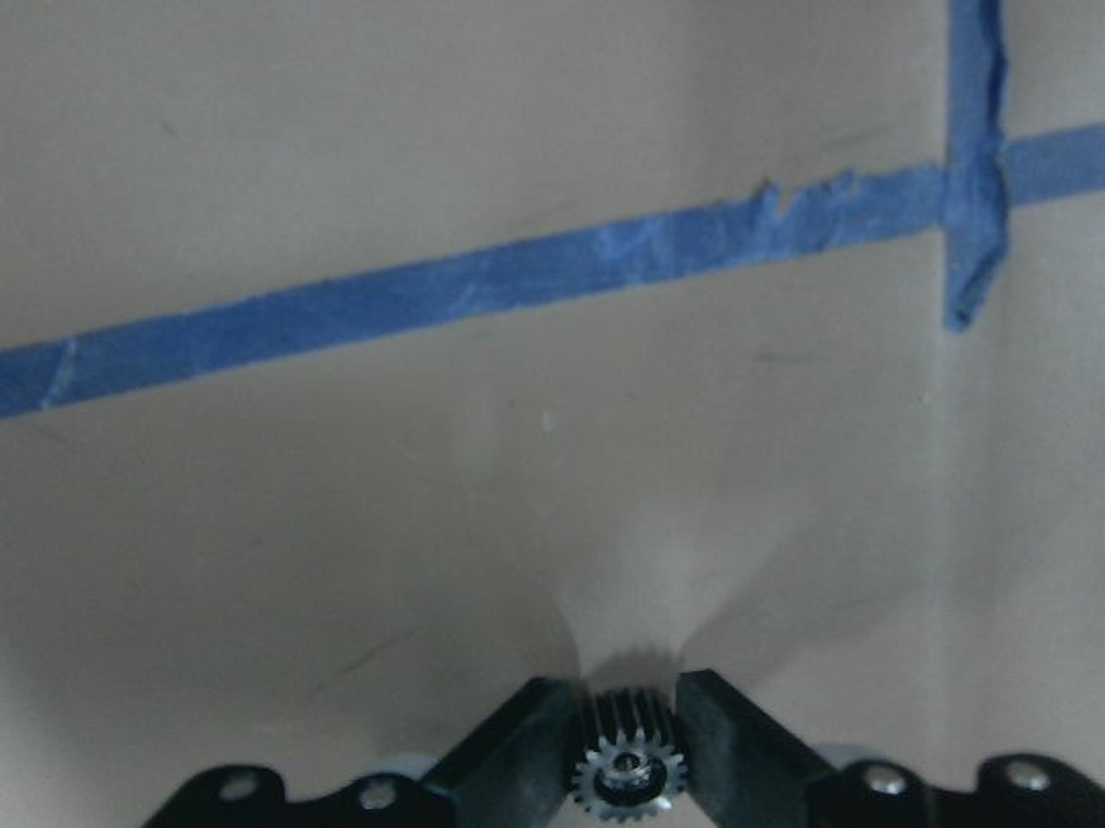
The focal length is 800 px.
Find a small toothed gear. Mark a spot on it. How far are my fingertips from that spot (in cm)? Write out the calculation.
Where the fingertips would meet: at (619, 704), depth ≈ 16.0 cm
Small toothed gear: at (631, 768), depth ≈ 14.5 cm
Ahead = object depth − fingertip depth = 14.5 − 16.0 = -1.5 cm
Right of the fingertips ≈ 0.1 cm
Down from the fingertips ≈ 0.6 cm
Distance = √(ahead² + right² + down²) = √((-1.5)² + 0.1² + 0.6²) = 1.6 cm
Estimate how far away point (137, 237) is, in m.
0.113
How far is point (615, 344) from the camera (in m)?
0.125
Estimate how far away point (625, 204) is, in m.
0.117
